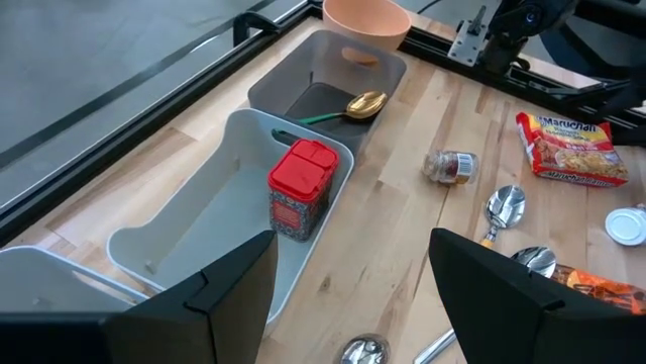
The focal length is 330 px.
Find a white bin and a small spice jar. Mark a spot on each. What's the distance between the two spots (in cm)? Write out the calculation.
White bin: pixel (214, 215), depth ~ 34.8 cm
Small spice jar: pixel (301, 175), depth ~ 29.2 cm
Offset in the image plane ~ 10.5 cm
Depth offset = 34.8 - 29.2 = 5.6 cm
Distance = sqrt(offset in the image plane**2 + depth offset**2) = sqrt(10.5**2 + 5.6**2) = 11.9 cm
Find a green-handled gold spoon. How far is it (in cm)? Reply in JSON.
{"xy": [366, 104], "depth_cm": 46.6}
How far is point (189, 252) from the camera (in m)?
0.32
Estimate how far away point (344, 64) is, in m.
0.49
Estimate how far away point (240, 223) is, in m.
0.35
